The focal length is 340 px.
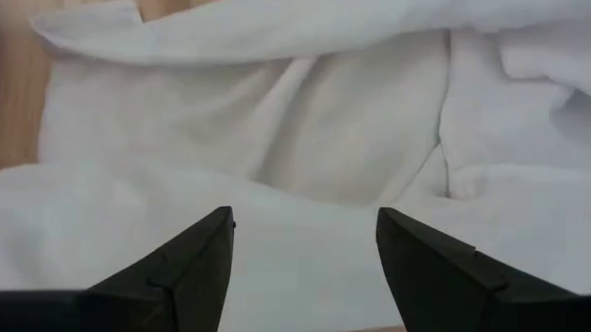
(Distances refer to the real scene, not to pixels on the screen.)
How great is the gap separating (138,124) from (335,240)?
189mm

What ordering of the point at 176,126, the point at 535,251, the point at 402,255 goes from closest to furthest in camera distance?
the point at 402,255 → the point at 535,251 → the point at 176,126

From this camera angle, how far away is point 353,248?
21.4 cm

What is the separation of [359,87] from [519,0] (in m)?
0.134

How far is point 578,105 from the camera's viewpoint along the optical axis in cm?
22.1

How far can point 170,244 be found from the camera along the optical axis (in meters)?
0.076

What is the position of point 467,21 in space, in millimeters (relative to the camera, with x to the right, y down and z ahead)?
(126, -106, 253)

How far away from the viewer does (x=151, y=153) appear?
0.267 metres

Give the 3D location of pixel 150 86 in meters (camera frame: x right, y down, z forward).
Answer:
(-0.127, -0.069, 0.291)

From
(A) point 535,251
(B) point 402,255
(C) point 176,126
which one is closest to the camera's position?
(B) point 402,255

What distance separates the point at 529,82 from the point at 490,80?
0.95 inches

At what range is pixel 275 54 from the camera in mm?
276

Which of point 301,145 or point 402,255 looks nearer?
point 402,255

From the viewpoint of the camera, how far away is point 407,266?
8.8cm

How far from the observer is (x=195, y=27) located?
30.0 cm

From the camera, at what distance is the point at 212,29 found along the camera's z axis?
29.6cm

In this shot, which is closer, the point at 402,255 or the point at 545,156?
the point at 402,255

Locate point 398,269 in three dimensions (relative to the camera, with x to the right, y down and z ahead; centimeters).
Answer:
(2.8, 2.8, 9.4)

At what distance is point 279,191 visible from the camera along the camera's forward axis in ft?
0.749

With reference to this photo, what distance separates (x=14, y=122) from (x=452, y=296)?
1.272 feet

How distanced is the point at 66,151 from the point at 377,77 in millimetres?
265
